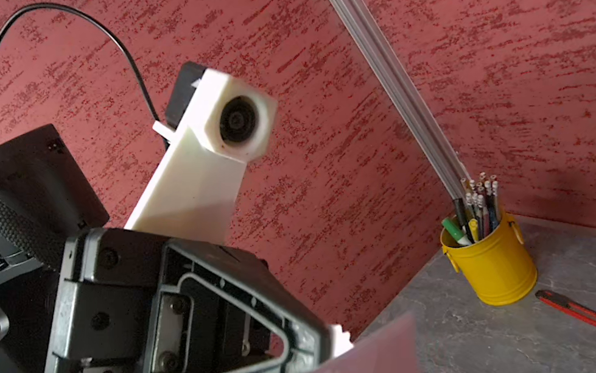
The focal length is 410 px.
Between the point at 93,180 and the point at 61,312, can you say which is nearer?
the point at 61,312

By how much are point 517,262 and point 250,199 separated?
0.425 m

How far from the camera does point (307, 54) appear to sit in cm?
73.1

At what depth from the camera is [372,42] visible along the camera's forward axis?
0.740 meters

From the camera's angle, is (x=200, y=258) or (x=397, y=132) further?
(x=397, y=132)

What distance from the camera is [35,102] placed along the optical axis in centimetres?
60.4

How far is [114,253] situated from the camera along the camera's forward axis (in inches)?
6.16

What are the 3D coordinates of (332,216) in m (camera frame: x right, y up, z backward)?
(0.064, -0.054, -0.766)

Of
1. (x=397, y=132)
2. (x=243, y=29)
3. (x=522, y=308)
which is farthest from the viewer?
(x=397, y=132)

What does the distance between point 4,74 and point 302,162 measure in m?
0.461

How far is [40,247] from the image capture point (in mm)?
206

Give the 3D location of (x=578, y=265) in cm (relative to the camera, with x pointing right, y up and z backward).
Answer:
(39.4, -10.5, -57.7)

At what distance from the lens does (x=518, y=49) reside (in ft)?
1.760

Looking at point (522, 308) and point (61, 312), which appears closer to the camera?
point (61, 312)

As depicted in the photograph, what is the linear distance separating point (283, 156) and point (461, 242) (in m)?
0.319

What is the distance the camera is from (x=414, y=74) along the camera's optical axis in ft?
2.437

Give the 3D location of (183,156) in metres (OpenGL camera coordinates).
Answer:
(-0.051, 0.012, -0.184)

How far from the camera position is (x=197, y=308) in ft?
0.528

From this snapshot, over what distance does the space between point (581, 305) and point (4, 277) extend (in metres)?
0.619

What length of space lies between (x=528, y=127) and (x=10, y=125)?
747 millimetres

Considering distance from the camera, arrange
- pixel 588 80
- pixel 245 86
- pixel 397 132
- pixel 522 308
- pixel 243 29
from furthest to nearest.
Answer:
pixel 397 132
pixel 243 29
pixel 522 308
pixel 588 80
pixel 245 86

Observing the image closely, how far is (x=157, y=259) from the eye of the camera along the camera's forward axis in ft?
0.545

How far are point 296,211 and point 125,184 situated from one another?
0.290 metres
